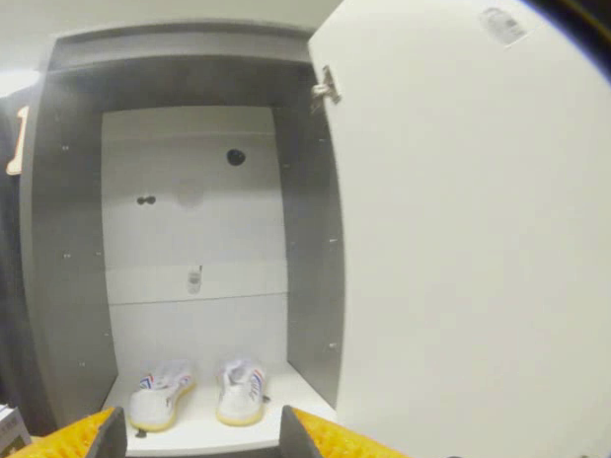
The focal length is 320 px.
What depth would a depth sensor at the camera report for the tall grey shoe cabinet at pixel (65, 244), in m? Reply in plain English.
0.318 m from the camera.
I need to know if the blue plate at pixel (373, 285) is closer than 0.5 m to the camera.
There isn't a blue plate in this view.
